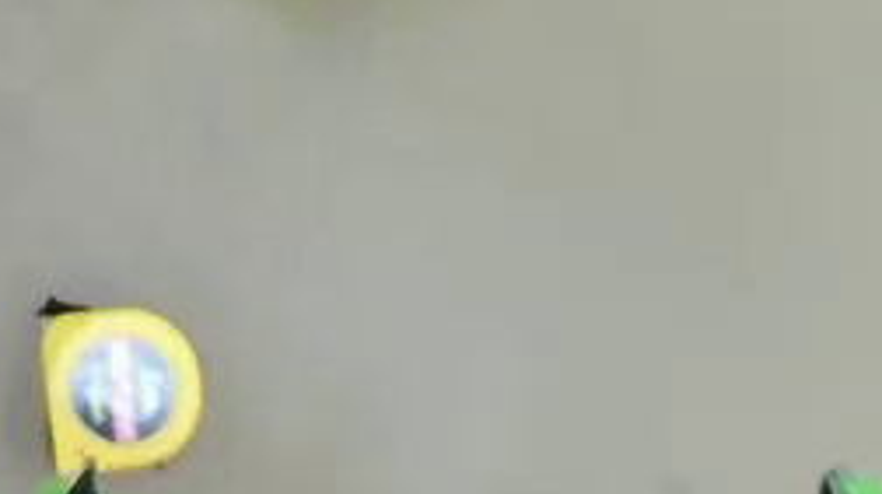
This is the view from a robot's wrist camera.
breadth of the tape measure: 5.9 cm
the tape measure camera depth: 44.7 cm
